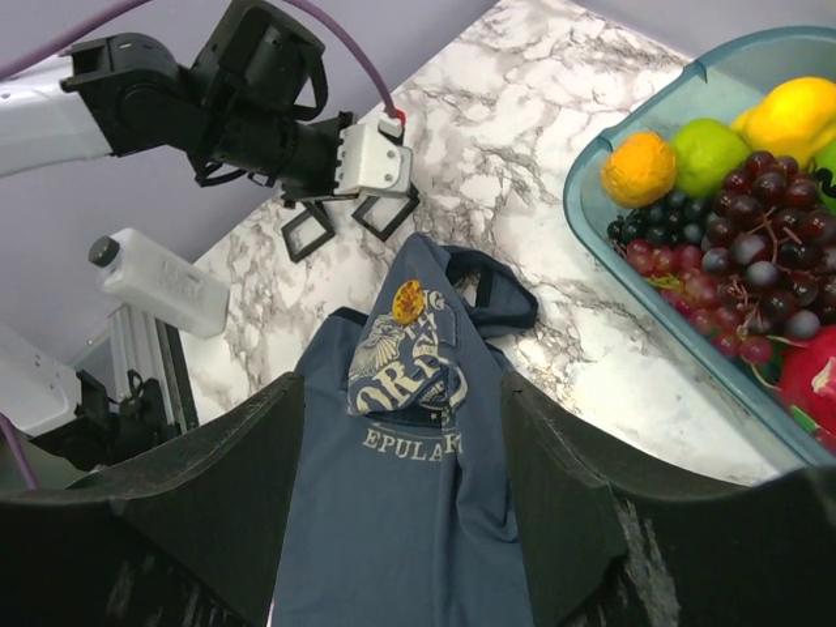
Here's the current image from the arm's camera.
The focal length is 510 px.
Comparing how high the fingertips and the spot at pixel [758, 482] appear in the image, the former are higher.
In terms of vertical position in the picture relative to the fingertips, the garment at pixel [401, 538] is further down.
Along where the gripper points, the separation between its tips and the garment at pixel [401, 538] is 6.3 centimeters.
